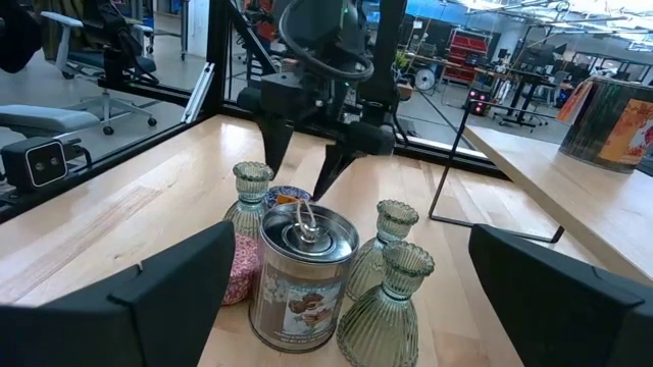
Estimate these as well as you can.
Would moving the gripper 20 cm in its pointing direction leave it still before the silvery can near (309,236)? no
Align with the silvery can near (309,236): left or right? left
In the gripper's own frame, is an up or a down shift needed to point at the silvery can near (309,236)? down
